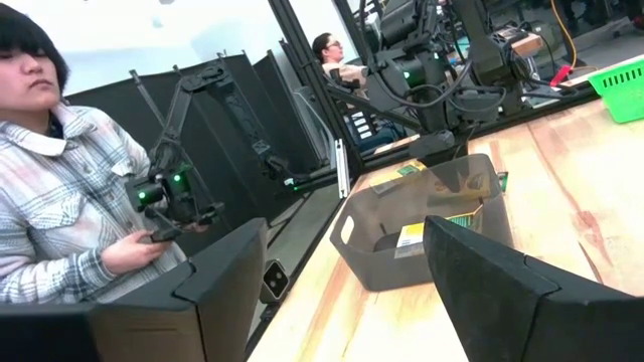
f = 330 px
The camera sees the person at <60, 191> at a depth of 0.58 meters.
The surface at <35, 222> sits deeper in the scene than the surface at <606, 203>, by 0.21 meters.
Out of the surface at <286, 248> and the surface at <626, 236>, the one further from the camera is the surface at <286, 248>.
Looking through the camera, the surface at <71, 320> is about 0.03 meters away.
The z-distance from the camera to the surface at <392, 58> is 0.43 meters.
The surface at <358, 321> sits 0.35 meters from the camera.
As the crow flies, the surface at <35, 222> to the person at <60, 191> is 0.06 meters.
